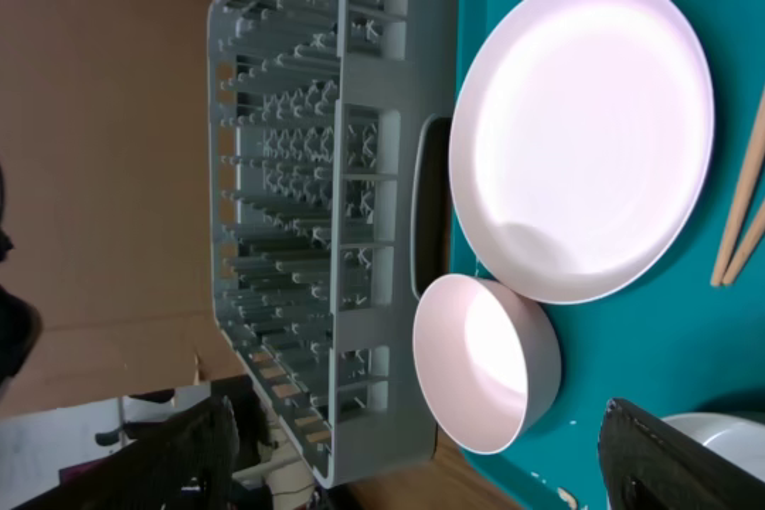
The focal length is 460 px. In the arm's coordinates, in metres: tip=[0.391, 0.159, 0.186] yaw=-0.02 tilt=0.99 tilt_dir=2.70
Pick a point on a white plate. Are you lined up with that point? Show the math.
White plate: at (584, 115)
Spot straight below the gripper: (758, 312)
Gap right in the picture ~ -0.093 m
Gap up in the picture ~ 0.103 m
Picture right, in the arm's axes = (cos(yaw), sin(yaw)) = (cos(-0.02), sin(-0.02)) = (1.000, -0.020)
Picture up, in the arm's axes = (-sin(yaw), cos(yaw)) = (0.020, 1.000)
Move = gap right * picture right + gap up * picture up = -0.093 * (1.000, -0.020) + 0.103 * (0.020, 1.000) = (-0.091, 0.105) m
Target = tip + move = (0.391, 0.159) + (-0.091, 0.105) = (0.300, 0.264) m
Length of the move = sqrt((-0.091)**2 + 0.105**2) = 0.139 m
Lined up (within 0.02 m)? 0.139 >= 0.02, so no
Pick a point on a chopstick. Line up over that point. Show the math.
Chopstick: at (757, 142)
Spot straight below the gripper: (758, 312)
Gap right in the picture ~ -0.001 m
Gap up in the picture ~ 0.075 m
Picture right, in the arm's axes = (cos(yaw), sin(yaw)) = (cos(-0.02), sin(-0.02)) = (1.000, -0.020)
Picture up, in the arm's axes = (-sin(yaw), cos(yaw)) = (0.020, 1.000)
Move = gap right * picture right + gap up * picture up = -0.001 * (1.000, -0.020) + 0.075 * (0.020, 1.000) = (0.001, 0.075) m
Target = tip + move = (0.391, 0.159) + (0.001, 0.075) = (0.392, 0.234) m
Length of the move = sqrt(0.001**2 + 0.075**2) = 0.075 m
Already lined up (within 0.02 m)? 0.075 >= 0.02, so no
